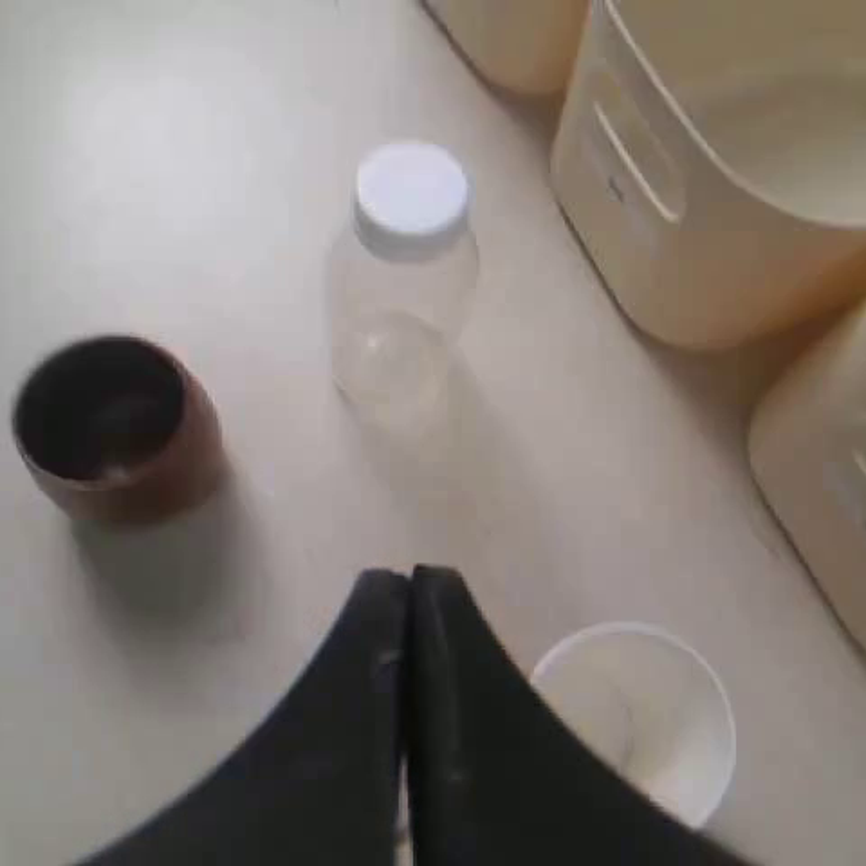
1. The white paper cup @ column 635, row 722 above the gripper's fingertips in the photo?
no
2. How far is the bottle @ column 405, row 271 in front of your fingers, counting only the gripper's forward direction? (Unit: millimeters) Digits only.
203
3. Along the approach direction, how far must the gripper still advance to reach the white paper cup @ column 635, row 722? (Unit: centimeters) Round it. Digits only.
20
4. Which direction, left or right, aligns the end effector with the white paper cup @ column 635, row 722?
right
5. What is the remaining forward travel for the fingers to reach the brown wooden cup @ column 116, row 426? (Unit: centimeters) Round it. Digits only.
25
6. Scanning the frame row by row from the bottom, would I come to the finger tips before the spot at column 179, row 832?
no
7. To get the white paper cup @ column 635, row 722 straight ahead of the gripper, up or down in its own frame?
down
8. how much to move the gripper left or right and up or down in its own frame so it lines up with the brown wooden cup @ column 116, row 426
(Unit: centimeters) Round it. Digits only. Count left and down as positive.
[+13, +7]
